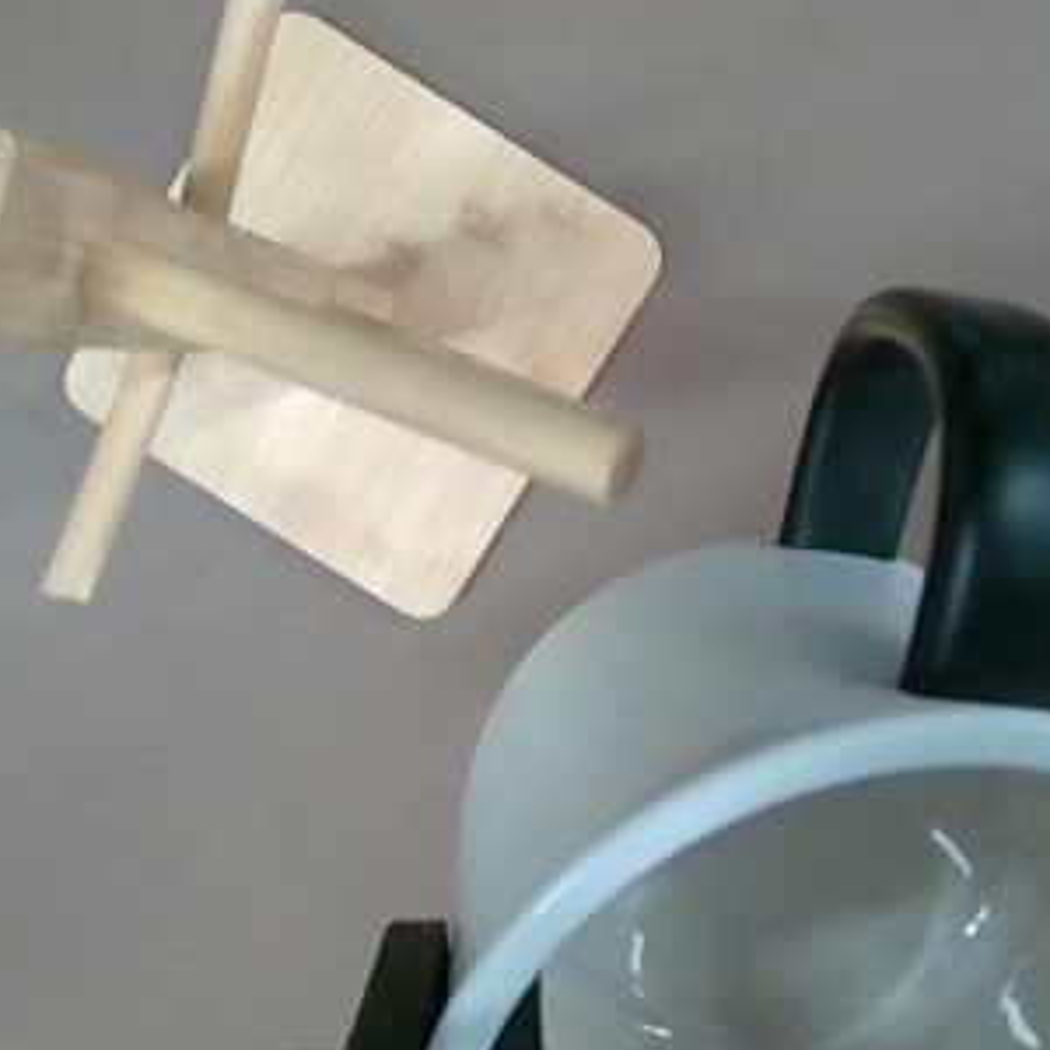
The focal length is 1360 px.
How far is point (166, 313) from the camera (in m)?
0.180
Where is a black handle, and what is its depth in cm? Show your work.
Position in the image: (988, 372)
Endpoints: (915, 690), (992, 302)
Span in pixels = √((992 − 915)² + (690 − 302)²) = 396 px
Physical span ≈ 3.7 cm
Depth = focal length × physical span ÷ span in pixels = 1360 × 3.7 ÷ 396 = 12.7 cm
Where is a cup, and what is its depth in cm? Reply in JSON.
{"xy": [817, 845], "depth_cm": 19.3}
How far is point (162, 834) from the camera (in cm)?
51.6
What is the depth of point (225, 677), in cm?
50.8
